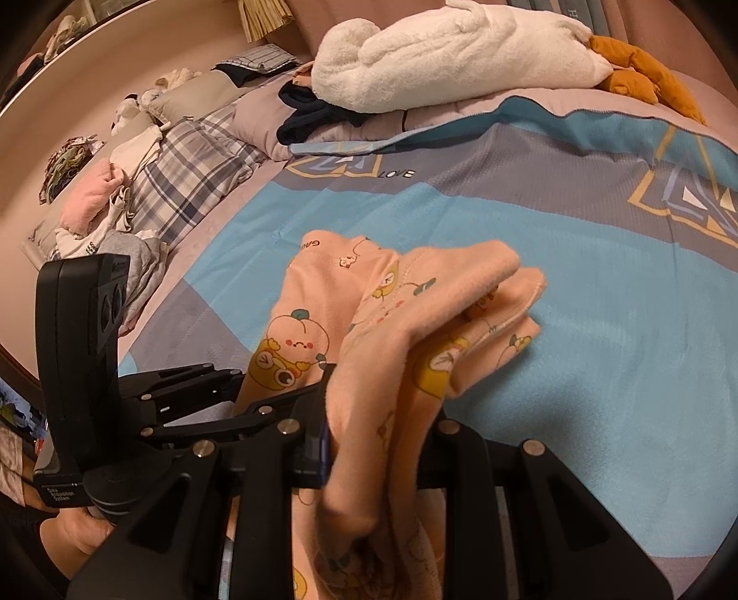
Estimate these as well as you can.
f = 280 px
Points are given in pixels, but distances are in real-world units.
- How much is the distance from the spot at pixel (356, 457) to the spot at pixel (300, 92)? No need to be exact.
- 62 centimetres
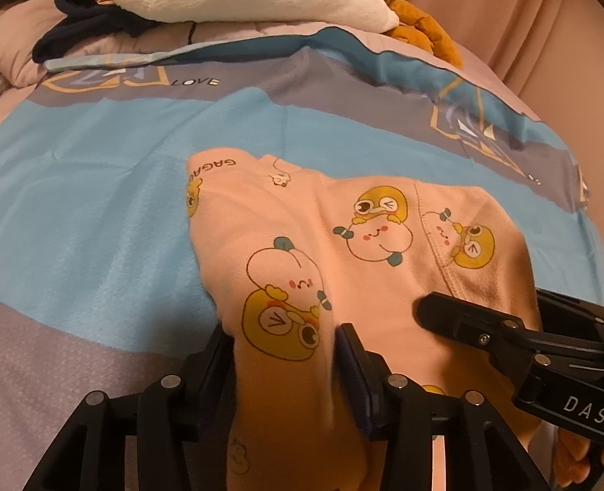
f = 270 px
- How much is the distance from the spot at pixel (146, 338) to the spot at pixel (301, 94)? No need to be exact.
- 27 centimetres
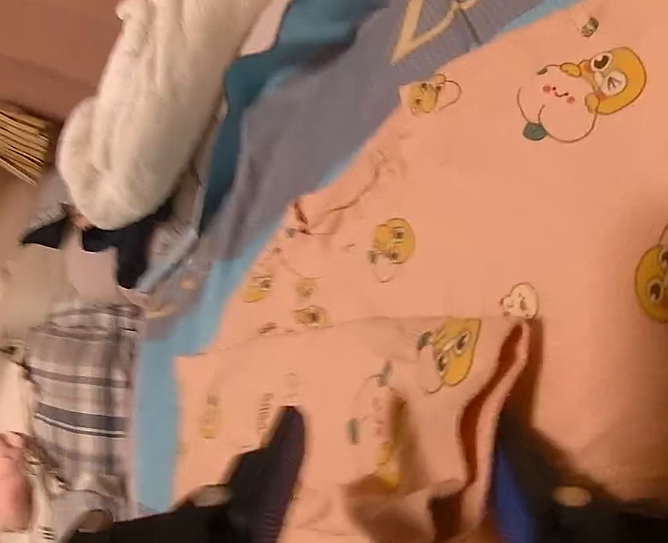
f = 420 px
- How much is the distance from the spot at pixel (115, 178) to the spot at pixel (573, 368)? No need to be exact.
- 51 centimetres
